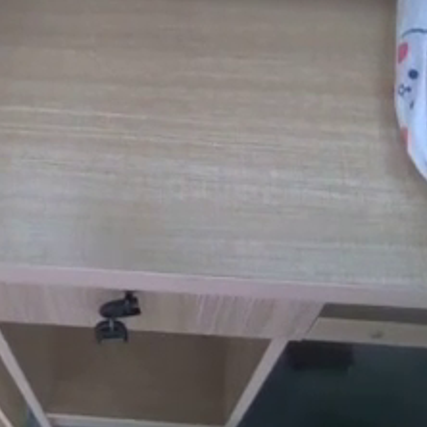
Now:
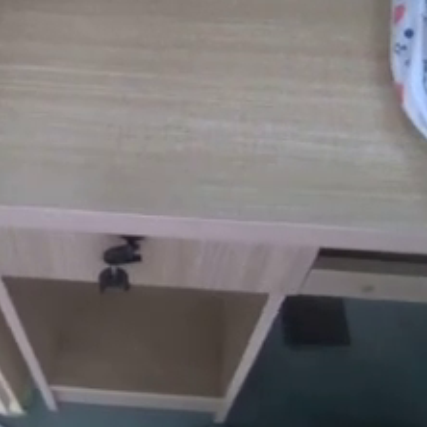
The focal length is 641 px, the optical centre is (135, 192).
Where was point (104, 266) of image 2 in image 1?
[101, 318]
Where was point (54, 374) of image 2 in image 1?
[51, 403]
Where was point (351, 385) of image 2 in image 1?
[353, 409]
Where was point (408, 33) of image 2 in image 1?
[412, 74]
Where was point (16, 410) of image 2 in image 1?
out of view
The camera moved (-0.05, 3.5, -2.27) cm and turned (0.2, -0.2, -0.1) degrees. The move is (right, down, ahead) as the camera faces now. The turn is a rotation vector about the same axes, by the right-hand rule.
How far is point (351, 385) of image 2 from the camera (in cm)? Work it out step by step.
Same point in image 1: (353, 409)
Lens distortion: small
Corrected for the turn = (353, 409) rotated by (-0.2, 0.2, 0.1) degrees = (355, 412)
Parallax in y = 412 - 385 = 27 px
Pixels from centre = 412 - 192 = 220 px
Depth = (focal length * move down - pixels from centre * move ahead) / parallax = (641 * 3.5 - 220 * (-2.27)) / 27 = (2243.5 - (-499.4)) / 27 = 2742.9 / 27 = 101.6 cm
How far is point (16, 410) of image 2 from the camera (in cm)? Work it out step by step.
Same point in image 1: out of view, so can't triangulate
Depth: about 97.1 cm
